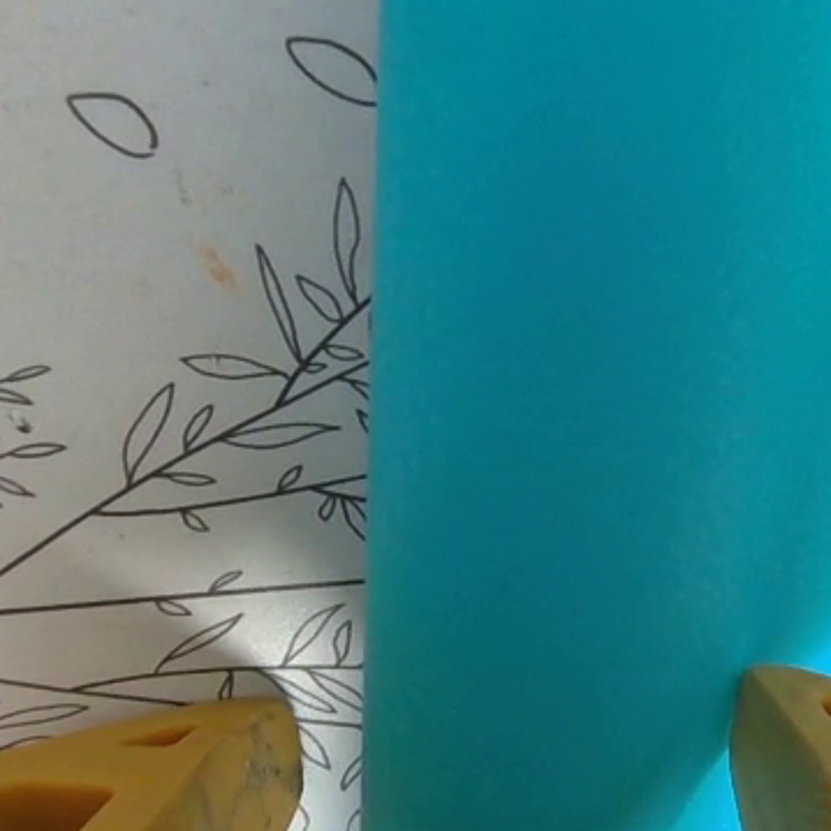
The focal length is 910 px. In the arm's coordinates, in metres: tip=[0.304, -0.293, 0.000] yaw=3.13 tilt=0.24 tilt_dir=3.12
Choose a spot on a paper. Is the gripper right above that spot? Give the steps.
Paper: at (63, 63)
Where the gripper would land: (496, 717)
Offset right in the image: about -0.029 m
Offset up in the image: about 0.066 m
Image right, in the arm's axes = (cos(yaw), sin(yaw)) = (cos(3.13), sin(3.13)) = (-1.000, 0.012)
Image up, in the arm's axes = (-sin(yaw), cos(yaw)) = (-0.012, -1.000)
Move = offset right * image right + offset up * image up = -0.029 * (-1.000, 0.012) + 0.066 * (-0.012, -1.000) = (0.028, -0.066) m
New position = tip + move = (0.304, -0.293) + (0.028, -0.066) = (0.332, -0.359) m
Length of the move = sqrt(0.028^2 + (-0.066)^2) = 0.072 m
Lined up (within 0.02 m)? 0.072 >= 0.02, so no
